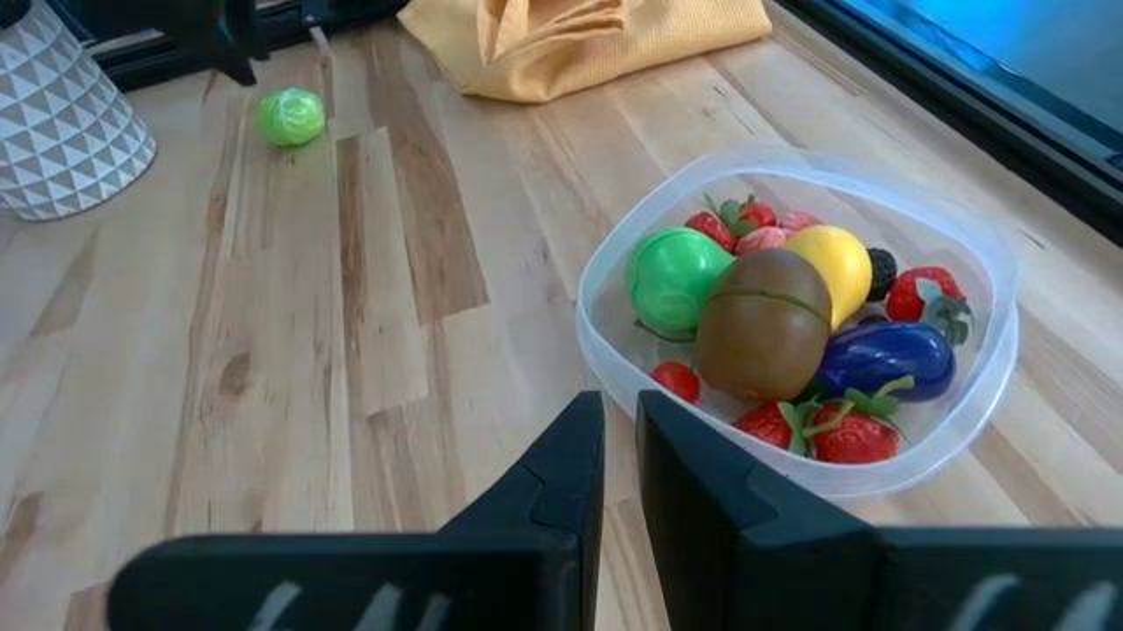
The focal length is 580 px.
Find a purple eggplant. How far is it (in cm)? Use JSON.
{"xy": [886, 351], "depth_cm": 23.6}
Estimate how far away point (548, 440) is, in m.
0.083
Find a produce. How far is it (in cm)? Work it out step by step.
Location: (765, 325)
Edge pixels: (741, 399), (790, 252)
Size in the image = √((790 - 741)² + (399 - 252)²) = 155 px
True size ≈ 6.2 cm
Depth = focal length · true size / size in the image = 580 · 6.2 / 155 = 23.2 cm
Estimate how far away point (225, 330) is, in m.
0.357
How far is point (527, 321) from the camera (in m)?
0.324
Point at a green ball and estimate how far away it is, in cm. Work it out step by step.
Location: (290, 111)
Edge pixels: (257, 117), (323, 117)
Size in the image = 323 - 257 = 66 px
True size ≈ 5.3 cm
Depth = focal length · true size / size in the image = 580 · 5.3 / 66 = 46.6 cm
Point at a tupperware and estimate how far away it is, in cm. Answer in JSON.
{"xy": [902, 219], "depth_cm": 28.6}
